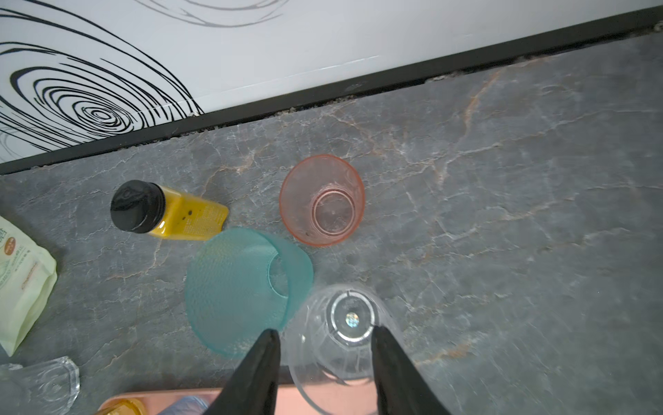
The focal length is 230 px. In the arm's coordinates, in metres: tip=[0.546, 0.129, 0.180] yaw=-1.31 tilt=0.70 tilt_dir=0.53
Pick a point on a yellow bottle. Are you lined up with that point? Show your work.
Yellow bottle: pixel (153, 209)
Where the gripper would land, going straight down: (354, 287)
Error right in the image: about -0.158 m
Error up in the image: about 0.068 m
Image right, in the arm's axes = (cos(yaw), sin(yaw)) = (cos(-1.31), sin(-1.31)) = (0.258, -0.966)
Image up, in the arm's axes = (-sin(yaw), cos(yaw)) = (0.966, 0.258)
Move = error right * image right + error up * image up = -0.158 * (0.258, -0.966) + 0.068 * (0.966, 0.258) = (0.025, 0.170) m
Target = tip + move = (0.546, 0.129) + (0.025, 0.170) = (0.571, 0.299) m
Distance to move = sqrt(0.025^2 + 0.170^2) = 0.172 m
Lined up (within 0.02 m)? 0.172 >= 0.02, so no
